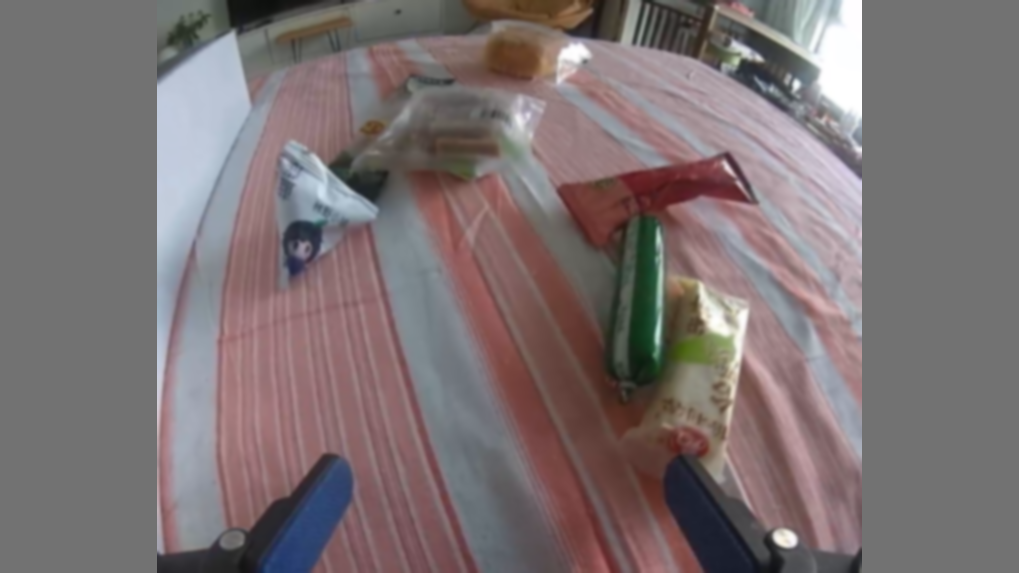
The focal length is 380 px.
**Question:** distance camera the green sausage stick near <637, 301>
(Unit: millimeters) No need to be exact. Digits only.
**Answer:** 144

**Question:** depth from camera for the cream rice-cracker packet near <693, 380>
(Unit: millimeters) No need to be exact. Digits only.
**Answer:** 127

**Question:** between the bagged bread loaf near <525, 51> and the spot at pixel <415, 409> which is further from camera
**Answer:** bagged bread loaf near <525, 51>

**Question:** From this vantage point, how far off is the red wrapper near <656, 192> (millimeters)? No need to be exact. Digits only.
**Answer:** 192

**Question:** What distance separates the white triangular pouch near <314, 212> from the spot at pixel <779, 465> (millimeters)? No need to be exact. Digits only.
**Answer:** 234

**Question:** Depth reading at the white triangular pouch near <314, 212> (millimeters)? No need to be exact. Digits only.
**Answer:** 156

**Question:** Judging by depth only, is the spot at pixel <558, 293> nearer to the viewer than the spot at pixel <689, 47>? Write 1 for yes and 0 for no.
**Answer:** 1

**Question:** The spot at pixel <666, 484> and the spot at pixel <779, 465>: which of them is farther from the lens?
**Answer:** spot at pixel <779, 465>

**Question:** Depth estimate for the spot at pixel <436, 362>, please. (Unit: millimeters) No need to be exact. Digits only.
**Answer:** 142

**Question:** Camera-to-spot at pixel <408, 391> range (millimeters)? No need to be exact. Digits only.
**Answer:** 133

